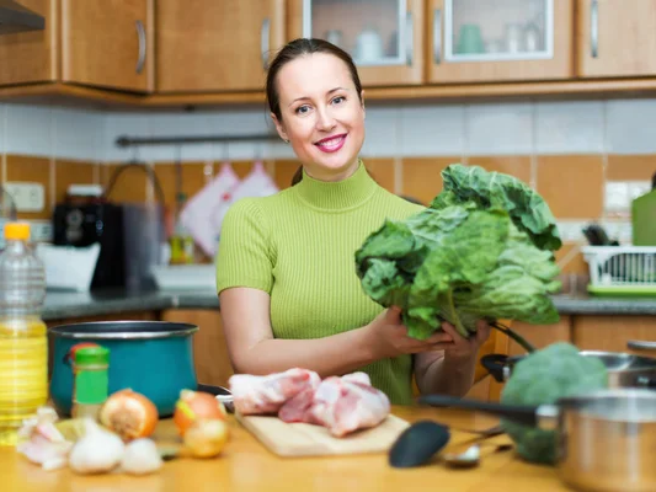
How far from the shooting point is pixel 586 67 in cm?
279

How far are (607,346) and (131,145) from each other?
188 centimetres

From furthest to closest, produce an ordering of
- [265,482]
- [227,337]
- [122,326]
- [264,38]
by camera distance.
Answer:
[264,38]
[227,337]
[122,326]
[265,482]

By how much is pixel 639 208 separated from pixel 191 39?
151cm

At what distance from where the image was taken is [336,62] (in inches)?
67.9

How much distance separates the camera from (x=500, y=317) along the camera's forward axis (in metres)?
1.05

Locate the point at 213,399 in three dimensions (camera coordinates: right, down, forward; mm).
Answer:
(-130, 175, 1072)

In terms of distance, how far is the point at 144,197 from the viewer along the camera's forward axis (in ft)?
11.3

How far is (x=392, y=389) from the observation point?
5.41ft

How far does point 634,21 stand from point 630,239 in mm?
680

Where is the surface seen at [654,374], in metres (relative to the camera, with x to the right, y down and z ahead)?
(0.37, 0.14, 1.06)

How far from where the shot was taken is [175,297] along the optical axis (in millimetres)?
2840

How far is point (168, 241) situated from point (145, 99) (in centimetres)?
53

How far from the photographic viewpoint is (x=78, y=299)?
2677 millimetres

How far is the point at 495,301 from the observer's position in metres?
1.00

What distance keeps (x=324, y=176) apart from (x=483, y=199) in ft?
1.98

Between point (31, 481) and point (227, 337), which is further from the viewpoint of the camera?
point (227, 337)

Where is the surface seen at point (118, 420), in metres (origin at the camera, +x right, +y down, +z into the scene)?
(-0.23, 0.19, 1.02)

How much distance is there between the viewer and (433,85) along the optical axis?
116 inches

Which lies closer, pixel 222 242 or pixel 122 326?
pixel 122 326

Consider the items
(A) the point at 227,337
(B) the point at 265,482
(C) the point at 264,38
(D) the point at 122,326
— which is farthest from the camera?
(C) the point at 264,38

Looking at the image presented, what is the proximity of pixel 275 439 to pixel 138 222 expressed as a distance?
8.05 ft
